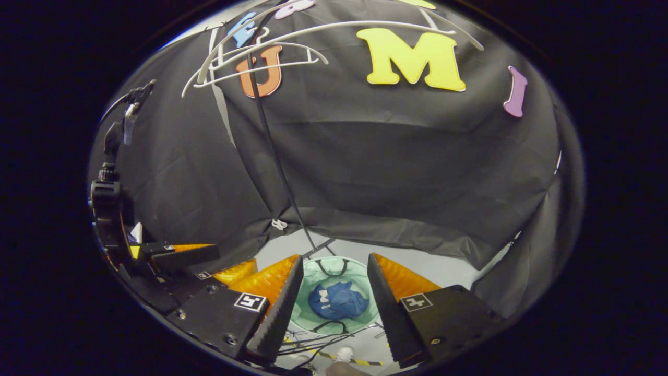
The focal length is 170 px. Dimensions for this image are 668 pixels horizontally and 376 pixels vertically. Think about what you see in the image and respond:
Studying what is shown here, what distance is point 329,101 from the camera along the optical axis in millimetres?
556

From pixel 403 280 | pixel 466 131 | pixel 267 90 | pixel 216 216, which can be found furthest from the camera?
pixel 216 216

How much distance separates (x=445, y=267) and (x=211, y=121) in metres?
1.597

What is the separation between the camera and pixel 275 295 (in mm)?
74

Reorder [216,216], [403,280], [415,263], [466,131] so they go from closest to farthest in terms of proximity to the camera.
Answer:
[403,280]
[466,131]
[415,263]
[216,216]

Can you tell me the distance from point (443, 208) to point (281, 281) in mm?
926

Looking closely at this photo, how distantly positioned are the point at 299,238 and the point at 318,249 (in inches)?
5.75

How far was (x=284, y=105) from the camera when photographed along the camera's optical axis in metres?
0.621

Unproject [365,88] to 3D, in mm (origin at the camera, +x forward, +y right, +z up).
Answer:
(482, 107, 422)

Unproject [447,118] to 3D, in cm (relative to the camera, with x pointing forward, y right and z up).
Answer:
(43.6, 39.7, 29.6)

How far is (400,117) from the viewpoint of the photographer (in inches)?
20.27

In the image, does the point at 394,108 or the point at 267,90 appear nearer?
the point at 394,108

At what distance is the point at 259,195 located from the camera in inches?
35.73

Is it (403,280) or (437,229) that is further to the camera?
(437,229)

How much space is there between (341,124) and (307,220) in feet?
2.158

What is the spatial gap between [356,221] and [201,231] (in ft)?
3.314

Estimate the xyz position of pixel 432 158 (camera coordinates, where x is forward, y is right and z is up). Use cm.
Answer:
(58.2, 39.4, 15.6)

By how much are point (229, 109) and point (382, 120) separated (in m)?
0.855

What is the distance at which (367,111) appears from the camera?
541mm

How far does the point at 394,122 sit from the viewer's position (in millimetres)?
537

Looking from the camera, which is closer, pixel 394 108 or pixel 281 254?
pixel 394 108

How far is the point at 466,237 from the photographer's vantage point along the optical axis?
2.646 feet

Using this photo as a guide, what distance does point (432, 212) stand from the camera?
82.4 cm
